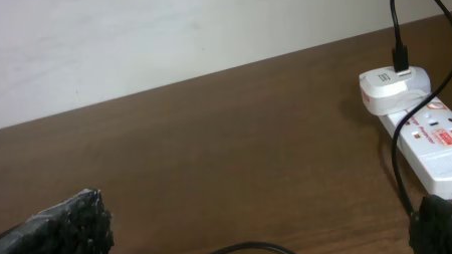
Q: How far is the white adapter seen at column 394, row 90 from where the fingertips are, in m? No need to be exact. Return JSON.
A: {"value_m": 0.29}
